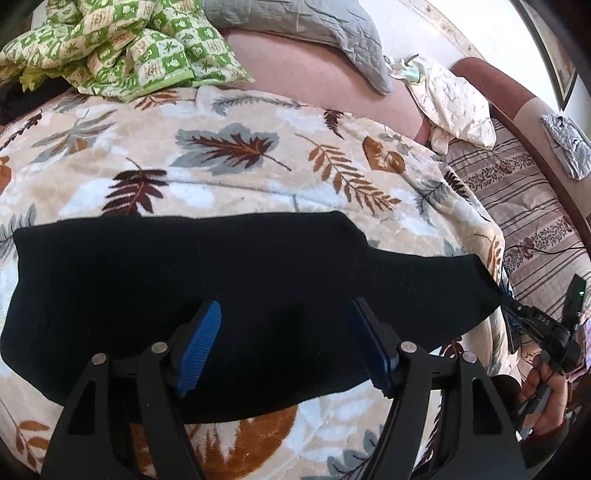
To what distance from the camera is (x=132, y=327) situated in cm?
11.2

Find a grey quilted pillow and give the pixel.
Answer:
(306, 26)

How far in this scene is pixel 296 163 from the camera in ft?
0.984

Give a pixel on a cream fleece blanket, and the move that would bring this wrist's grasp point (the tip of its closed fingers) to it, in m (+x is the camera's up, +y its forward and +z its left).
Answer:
[229, 155], offset (0.140, 0.131, 0.067)

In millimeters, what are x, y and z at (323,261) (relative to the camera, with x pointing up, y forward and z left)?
(-17, 184, -32)

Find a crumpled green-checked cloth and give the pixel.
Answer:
(122,44)

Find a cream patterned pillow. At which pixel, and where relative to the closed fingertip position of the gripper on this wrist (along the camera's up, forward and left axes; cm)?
[454, 103], offset (48.2, 34.8, -55.5)

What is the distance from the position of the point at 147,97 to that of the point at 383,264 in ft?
1.423

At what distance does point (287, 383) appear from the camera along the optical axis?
0.125 metres

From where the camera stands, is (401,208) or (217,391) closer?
(217,391)

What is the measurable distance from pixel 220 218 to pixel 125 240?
7.9 cm

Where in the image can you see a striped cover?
(524, 221)

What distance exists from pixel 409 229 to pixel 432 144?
21.62 inches

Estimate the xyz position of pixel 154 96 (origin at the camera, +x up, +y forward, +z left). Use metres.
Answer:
(0.250, 0.287, 0.224)

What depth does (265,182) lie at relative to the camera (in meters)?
0.241

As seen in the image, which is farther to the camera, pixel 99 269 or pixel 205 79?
pixel 205 79

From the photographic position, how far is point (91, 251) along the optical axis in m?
0.121

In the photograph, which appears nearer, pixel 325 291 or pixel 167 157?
pixel 325 291

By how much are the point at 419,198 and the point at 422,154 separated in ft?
0.903

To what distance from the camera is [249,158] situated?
27.1 centimetres

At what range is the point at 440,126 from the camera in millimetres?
547

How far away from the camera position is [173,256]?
0.144 meters

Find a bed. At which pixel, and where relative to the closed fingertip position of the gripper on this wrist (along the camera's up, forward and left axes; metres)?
(325, 85), offset (0.432, 0.345, -0.107)
